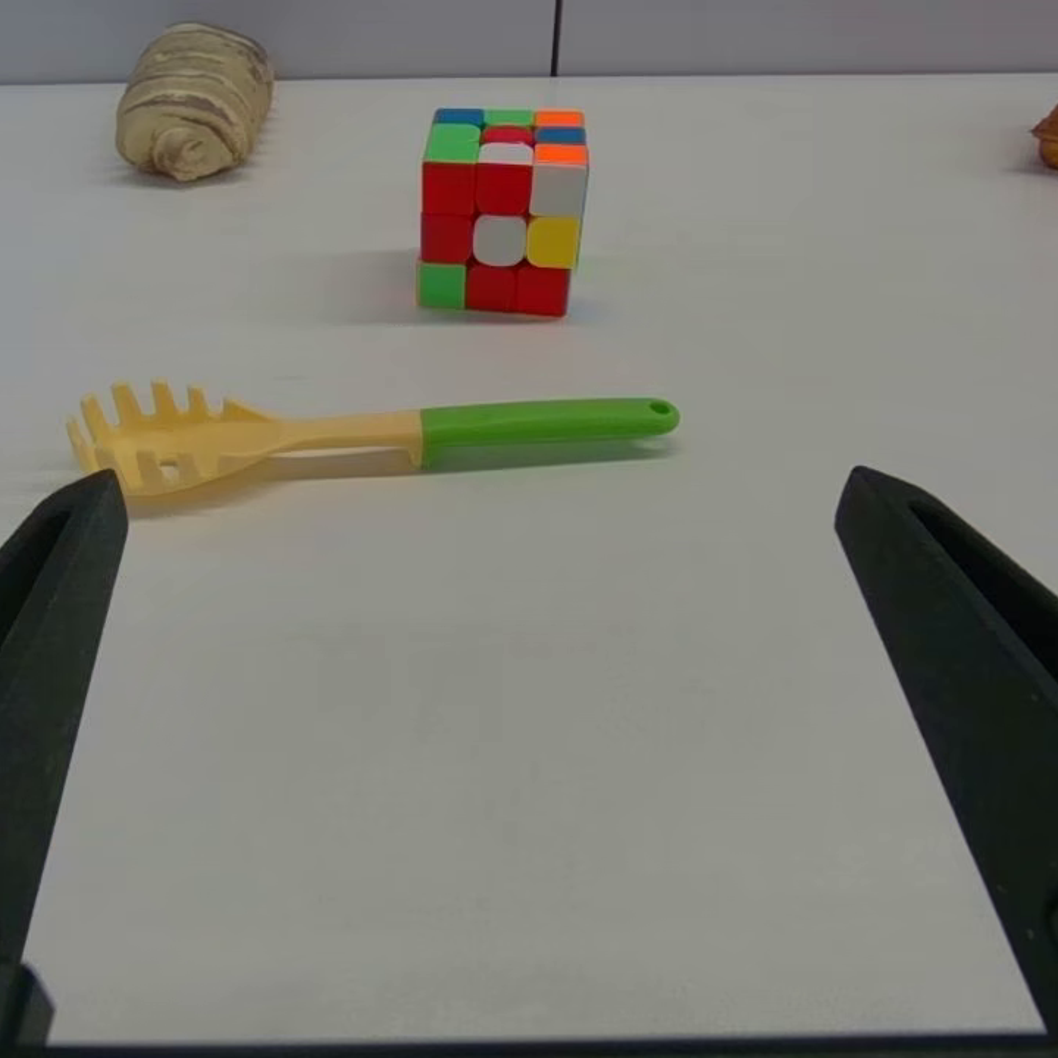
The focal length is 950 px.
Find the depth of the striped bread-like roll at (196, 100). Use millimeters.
430 mm
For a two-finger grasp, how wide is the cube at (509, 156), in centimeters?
5.5 cm
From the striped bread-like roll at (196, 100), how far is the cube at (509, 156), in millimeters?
188 mm
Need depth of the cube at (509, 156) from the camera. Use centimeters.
31.8 cm
